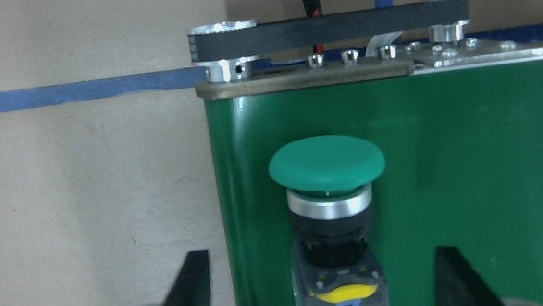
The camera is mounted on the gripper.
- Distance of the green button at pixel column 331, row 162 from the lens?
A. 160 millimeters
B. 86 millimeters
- A
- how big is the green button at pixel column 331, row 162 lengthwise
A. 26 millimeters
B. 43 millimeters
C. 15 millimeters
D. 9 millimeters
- B
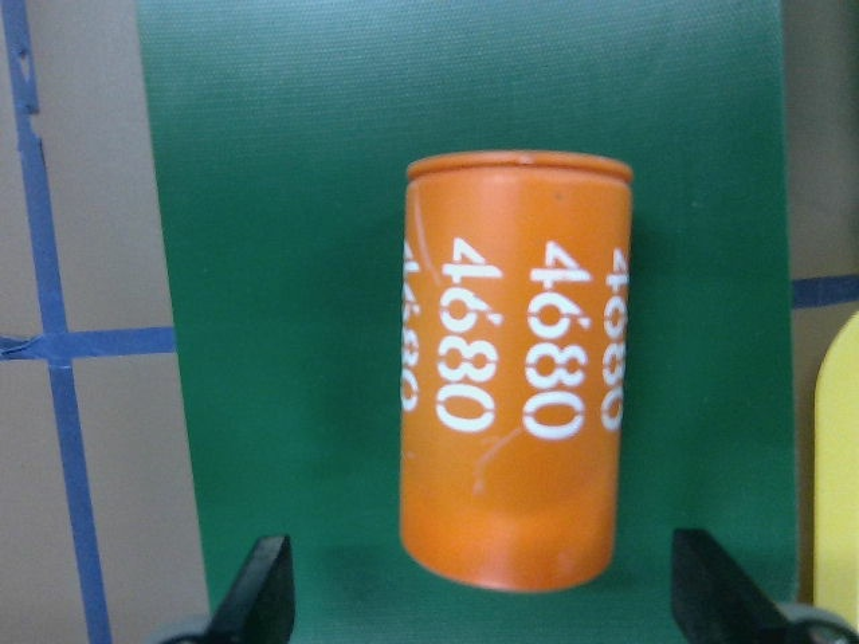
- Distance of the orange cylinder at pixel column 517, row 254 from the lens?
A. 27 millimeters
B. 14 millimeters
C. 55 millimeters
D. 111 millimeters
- D
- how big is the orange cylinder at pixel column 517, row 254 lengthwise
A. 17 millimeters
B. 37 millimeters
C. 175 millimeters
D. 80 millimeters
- D
